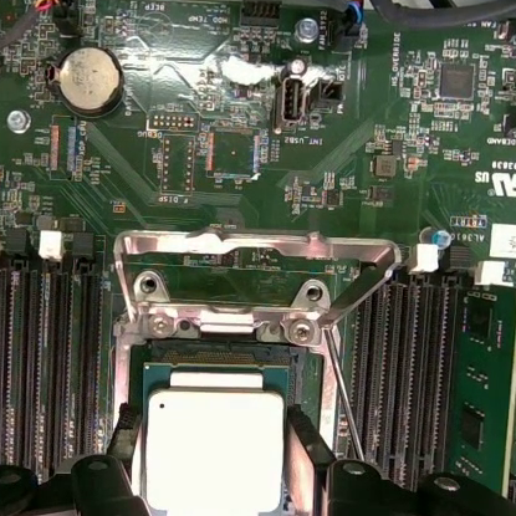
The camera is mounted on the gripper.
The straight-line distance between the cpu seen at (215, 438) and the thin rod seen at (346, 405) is 0.050m.
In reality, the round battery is 0.022m wide.
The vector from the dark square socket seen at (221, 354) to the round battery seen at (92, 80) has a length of 0.099m.
